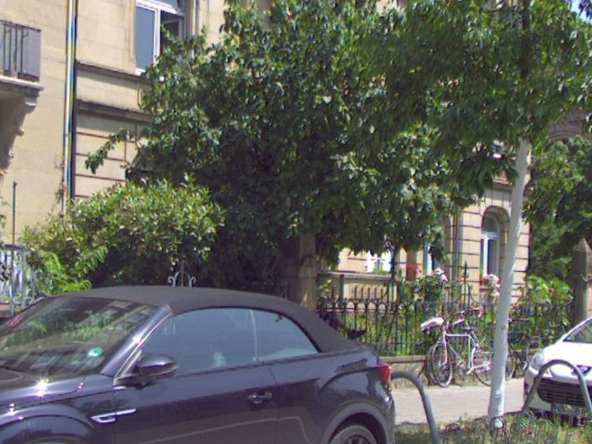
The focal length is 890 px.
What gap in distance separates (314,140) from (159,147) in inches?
83.6

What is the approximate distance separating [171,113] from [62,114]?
410 centimetres

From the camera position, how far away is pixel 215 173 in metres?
12.6

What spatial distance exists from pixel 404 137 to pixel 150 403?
24.2 ft

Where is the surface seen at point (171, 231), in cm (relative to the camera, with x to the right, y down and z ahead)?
(-153, 11, 1092)

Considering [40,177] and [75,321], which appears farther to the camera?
[40,177]

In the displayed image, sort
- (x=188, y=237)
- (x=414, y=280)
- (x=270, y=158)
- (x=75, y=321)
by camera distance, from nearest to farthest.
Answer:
(x=75, y=321) < (x=188, y=237) < (x=270, y=158) < (x=414, y=280)

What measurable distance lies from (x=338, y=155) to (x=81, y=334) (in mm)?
6784

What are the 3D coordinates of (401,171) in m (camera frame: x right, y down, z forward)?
(1.30, -0.61, 11.93)

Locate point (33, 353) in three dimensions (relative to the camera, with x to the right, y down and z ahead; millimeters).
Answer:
(-1536, 732, 5044)

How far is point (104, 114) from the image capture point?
17.2 meters

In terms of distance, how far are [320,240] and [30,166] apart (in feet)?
18.4

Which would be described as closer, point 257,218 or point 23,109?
point 257,218

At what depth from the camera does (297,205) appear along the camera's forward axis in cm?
1213

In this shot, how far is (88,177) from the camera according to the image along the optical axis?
16.8 meters

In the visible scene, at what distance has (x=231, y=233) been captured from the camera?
11.6 metres

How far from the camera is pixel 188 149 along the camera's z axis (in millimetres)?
11873

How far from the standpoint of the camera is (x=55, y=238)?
10.8 meters

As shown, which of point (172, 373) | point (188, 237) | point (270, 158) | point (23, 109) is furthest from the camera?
point (23, 109)

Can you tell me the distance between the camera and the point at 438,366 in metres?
14.8

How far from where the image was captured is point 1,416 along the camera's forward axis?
4149 mm

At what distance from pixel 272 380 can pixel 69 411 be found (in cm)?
155
